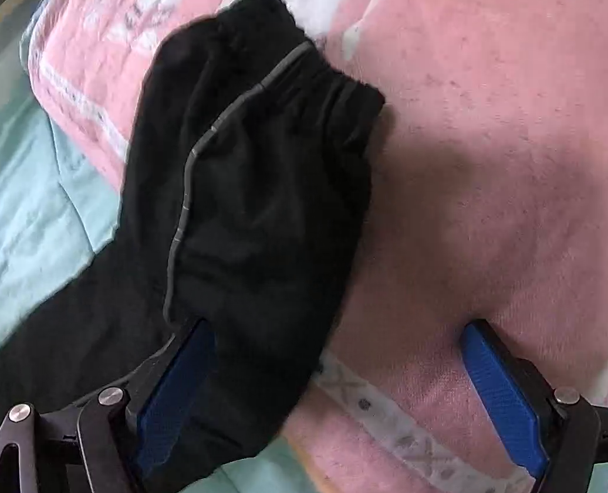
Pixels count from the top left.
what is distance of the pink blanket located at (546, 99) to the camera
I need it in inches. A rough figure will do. Somewhere near 3 inches.
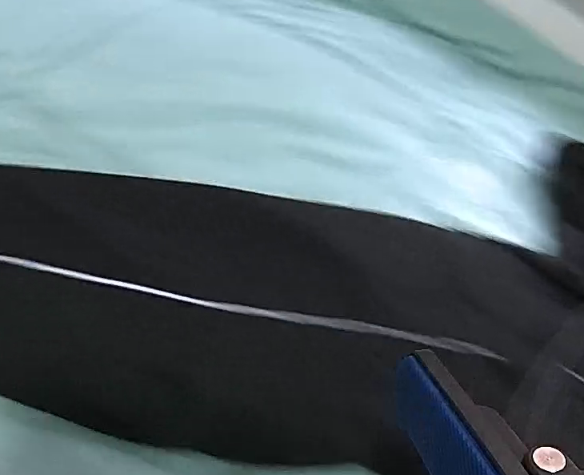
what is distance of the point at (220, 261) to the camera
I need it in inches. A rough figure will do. Somewhere near 12 inches.
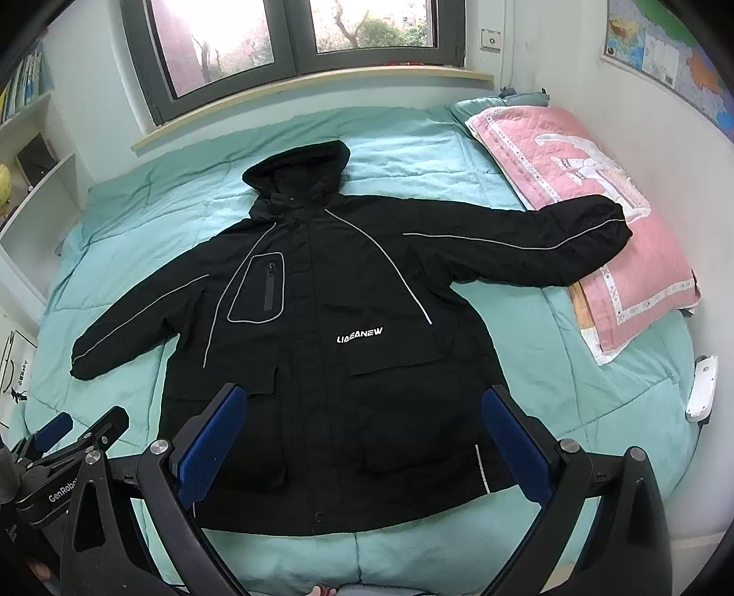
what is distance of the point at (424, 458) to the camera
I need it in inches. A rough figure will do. Somewhere near 12 inches.
